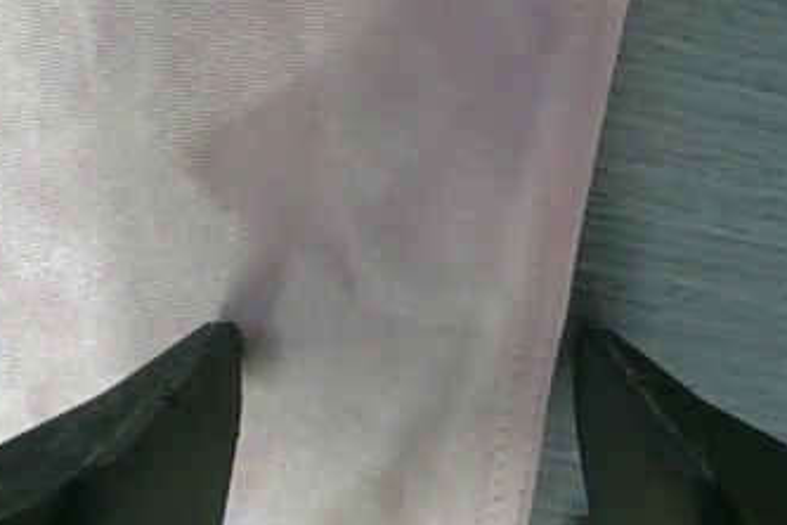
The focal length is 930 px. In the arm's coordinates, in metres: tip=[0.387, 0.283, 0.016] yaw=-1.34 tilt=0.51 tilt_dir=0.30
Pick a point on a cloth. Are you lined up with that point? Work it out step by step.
Cloth: pixel (116, 13)
Spot straight below the gripper: (405, 349)
Error right in the image: about -0.041 m
Error up in the image: about 0.054 m
Image right, in the arm's axes = (cos(yaw), sin(yaw)) = (cos(-1.34), sin(-1.34)) = (0.229, -0.973)
Image up, in the arm's axes = (-sin(yaw), cos(yaw)) = (0.973, 0.229)
Move = error right * image right + error up * image up = -0.041 * (0.229, -0.973) + 0.054 * (0.973, 0.229) = (0.043, 0.052) m
New position = tip + move = (0.387, 0.283) + (0.043, 0.052) = (0.430, 0.335) m
Length of the move = sqrt(0.043^2 + 0.052^2) = 0.067 m
Lined up (within 0.02 m)? 0.067 >= 0.02, so no
